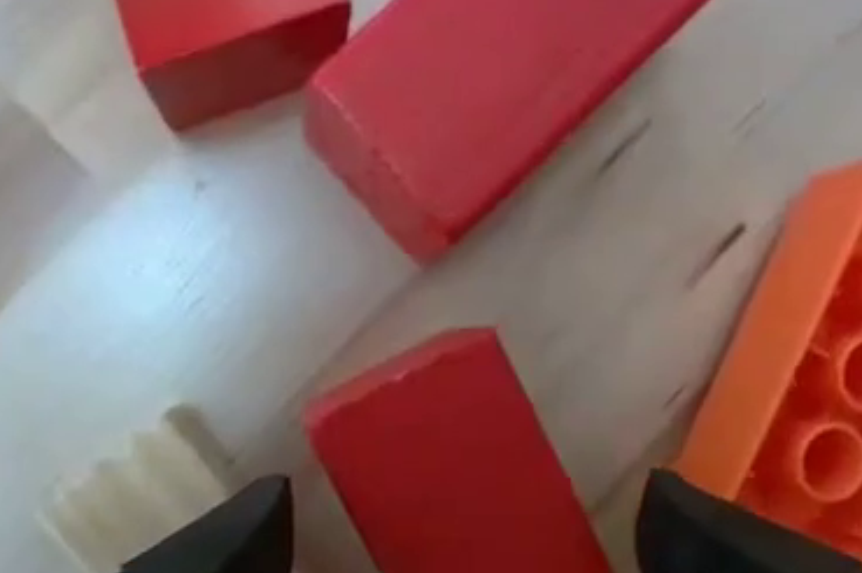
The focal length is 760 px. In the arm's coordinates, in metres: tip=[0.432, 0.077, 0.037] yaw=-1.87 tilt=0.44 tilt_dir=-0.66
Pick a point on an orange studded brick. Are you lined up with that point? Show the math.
Orange studded brick: pixel (851, 355)
Going straight down, the gripper lands at: (461, 514)
Error right in the picture ≈ 0.068 m
Error up in the picture ≈ 0.024 m
Picture right, in the arm's axes = (cos(yaw), sin(yaw)) = (cos(-1.87), sin(-1.87)) = (-0.295, -0.956)
Picture up, in the arm's axes = (-sin(yaw), cos(yaw)) = (0.956, -0.295)
Move = error right × picture right + error up × picture up = 0.068 × (-0.295, -0.956) + 0.024 × (0.956, -0.295) = (0.003, -0.072) m
Target = tip + move = (0.432, 0.077) + (0.003, -0.072) = (0.435, 0.005) m
Distance to move = √(0.003² + (-0.072)²) = 0.072 m
Lined up (within 0.02 m)? 0.072 ≥ 0.02, so no
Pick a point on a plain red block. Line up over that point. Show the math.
Plain red block: pixel (481, 536)
Going straight down, the gripper lands at: (461, 514)
Error right in the picture ≈ 0.002 m
Error up in the picture ≈ -0.003 m
Picture right, in the arm's axes = (cos(yaw), sin(yaw)) = (cos(-1.87), sin(-1.87)) = (-0.295, -0.956)
Picture up, in the arm's axes = (-sin(yaw), cos(yaw)) = (0.956, -0.295)
Move = error right × picture right + error up × picture up = 0.002 × (-0.295, -0.956) + (-0.003) × (0.956, -0.295) = (-0.003, -0.001) m
Target = tip + move = (0.432, 0.077) + (-0.003, -0.001) = (0.429, 0.076) m
Distance to move = √((-0.003)² + (-0.001)²) = 0.003 m
Lined up to begin with (within 0.02 m)? 0.003 < 0.02, so yes
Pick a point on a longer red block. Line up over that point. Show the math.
Longer red block: pixel (513, 61)
Going straight down, the gripper lands at: (461, 514)
Error right in the picture ≈ 0.005 m
Error up in the picture ≈ 0.062 m
Picture right, in the arm's axes = (cos(yaw), sin(yaw)) = (cos(-1.87), sin(-1.87)) = (-0.295, -0.956)
Picture up, in the arm's axes = (-sin(yaw), cos(yaw)) = (0.956, -0.295)
Move = error right × picture right + error up × picture up = 0.005 × (-0.295, -0.956) + 0.062 × (0.956, -0.295) = (0.058, -0.023) m
Target = tip + move = (0.432, 0.077) + (0.058, -0.023) = (0.490, 0.054) m
Distance to move = √(0.058² + (-0.023)²) = 0.062 m
Lined up to begin with (within 0.02 m)? 0.062 ≥ 0.02, so no
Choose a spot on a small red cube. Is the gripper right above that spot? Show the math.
Small red cube: pixel (222, 24)
Going straight down, the gripper lands at: (461, 514)
Error right in the picture ≈ -0.034 m
Error up in the picture ≈ 0.070 m
Picture right, in the arm's axes = (cos(yaw), sin(yaw)) = (cos(-1.87), sin(-1.87)) = (-0.295, -0.956)
Picture up, in the arm's axes = (-sin(yaw), cos(yaw)) = (0.956, -0.295)
Move = error right × picture right + error up × picture up = -0.034 × (-0.295, -0.956) + 0.070 × (0.956, -0.295) = (0.077, 0.012) m
Target = tip + move = (0.432, 0.077) + (0.077, 0.012) = (0.509, 0.089) m
Distance to move = √(0.077² + 0.012²) = 0.078 m
Lined up (within 0.02 m)? 0.078 ≥ 0.02, so no
